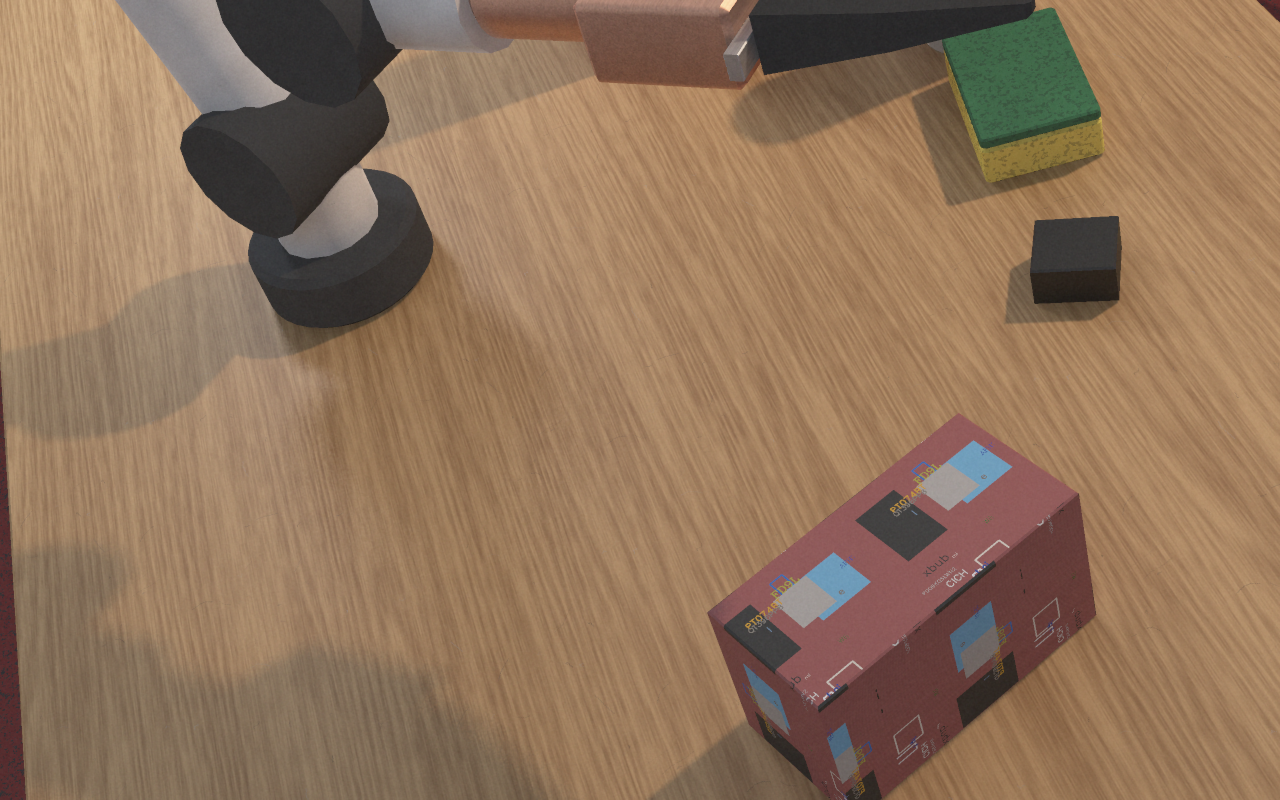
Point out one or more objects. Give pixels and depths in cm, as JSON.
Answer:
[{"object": "block", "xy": [1076, 260], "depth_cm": 86.9}]

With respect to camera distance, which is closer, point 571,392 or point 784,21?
point 784,21

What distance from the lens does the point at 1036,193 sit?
93.8cm

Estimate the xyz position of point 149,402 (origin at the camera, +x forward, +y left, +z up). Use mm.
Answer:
(1000, 254, -1)

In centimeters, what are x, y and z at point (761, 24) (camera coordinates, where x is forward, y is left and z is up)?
(65.1, -4.1, 12.6)

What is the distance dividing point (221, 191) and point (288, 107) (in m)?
0.062

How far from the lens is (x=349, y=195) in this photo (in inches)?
38.40

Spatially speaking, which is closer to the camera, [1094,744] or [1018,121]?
[1094,744]

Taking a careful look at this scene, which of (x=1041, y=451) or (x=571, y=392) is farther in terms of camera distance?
(x=571, y=392)

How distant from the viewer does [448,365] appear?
37.83 inches

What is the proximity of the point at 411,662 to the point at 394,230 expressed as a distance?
25.4cm

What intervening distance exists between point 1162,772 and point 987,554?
0.104m

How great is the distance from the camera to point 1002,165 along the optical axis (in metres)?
0.942

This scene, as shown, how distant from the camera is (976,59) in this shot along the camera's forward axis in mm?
975

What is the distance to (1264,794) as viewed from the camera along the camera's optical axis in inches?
27.23

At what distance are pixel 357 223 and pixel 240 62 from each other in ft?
0.352

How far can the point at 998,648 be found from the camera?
72.8cm

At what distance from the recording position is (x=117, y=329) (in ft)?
3.442
